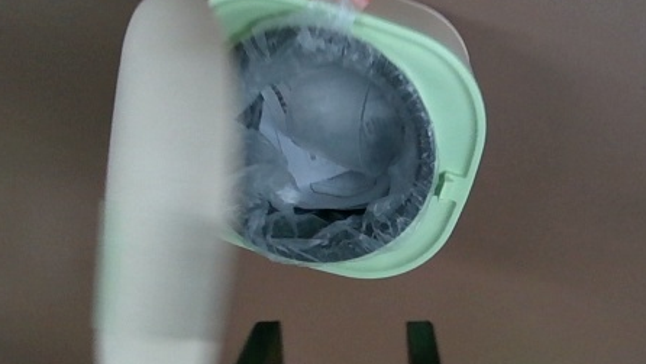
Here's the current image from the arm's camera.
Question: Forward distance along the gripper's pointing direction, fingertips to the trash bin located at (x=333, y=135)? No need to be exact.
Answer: Approximately 6 inches.

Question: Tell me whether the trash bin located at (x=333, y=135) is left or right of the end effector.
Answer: Left.

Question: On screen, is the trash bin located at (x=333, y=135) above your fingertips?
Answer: Yes.

